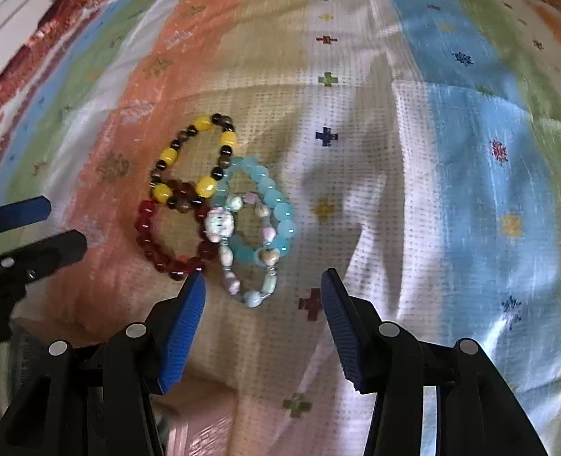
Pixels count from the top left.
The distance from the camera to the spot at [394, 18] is twenty-three centimetres.
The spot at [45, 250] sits ten centimetres from the camera.
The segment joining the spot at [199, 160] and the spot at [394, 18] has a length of twenty-seven centimetres.
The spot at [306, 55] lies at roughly twenty-two centimetres from the camera.
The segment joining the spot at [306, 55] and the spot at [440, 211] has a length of eighteen centimetres.
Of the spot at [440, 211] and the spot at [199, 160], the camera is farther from the spot at [199, 160].
